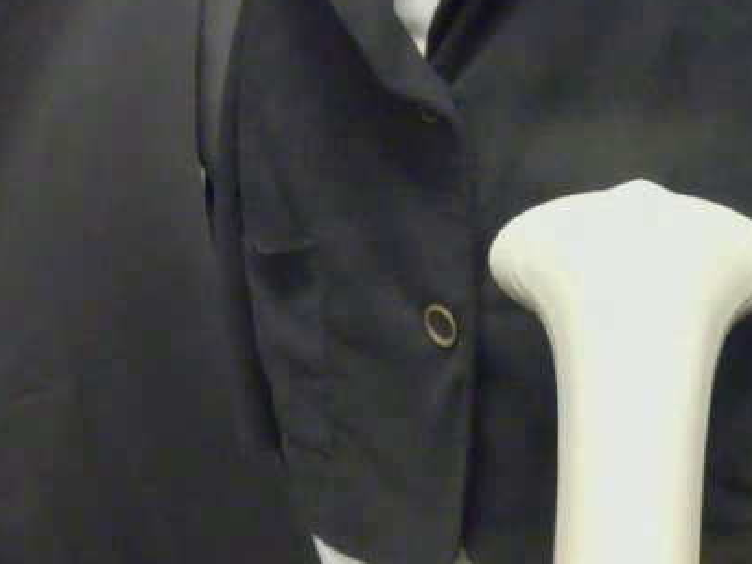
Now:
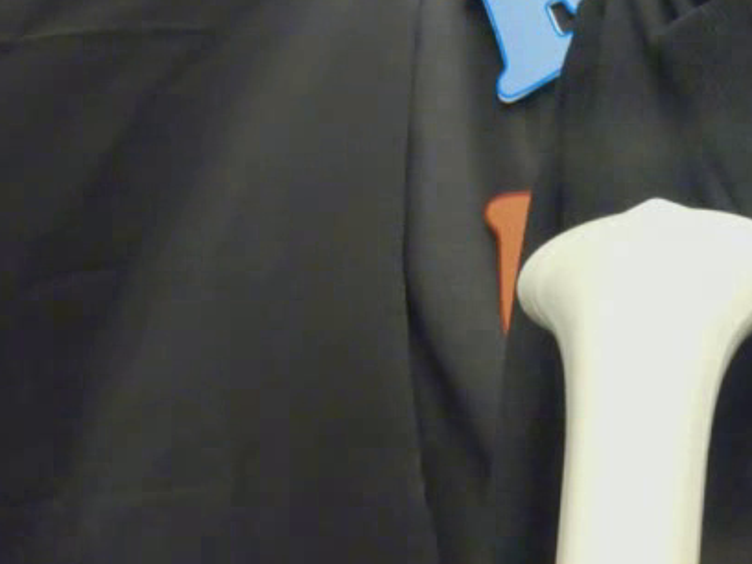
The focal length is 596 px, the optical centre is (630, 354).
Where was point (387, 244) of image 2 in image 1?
[182, 138]
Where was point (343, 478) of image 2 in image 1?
[164, 356]
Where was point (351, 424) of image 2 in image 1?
[164, 304]
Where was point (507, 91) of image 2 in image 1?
out of view
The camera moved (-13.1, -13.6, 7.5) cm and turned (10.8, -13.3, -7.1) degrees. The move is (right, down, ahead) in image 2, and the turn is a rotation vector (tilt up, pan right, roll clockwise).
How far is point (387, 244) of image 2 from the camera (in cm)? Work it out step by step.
Same point in image 1: (182, 138)
Lens distortion: too large to triangulate
Depth ≈ 80.7 cm
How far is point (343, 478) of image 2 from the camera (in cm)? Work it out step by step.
Same point in image 1: (164, 356)
Lens distortion: too large to triangulate
Depth ≈ 77.8 cm
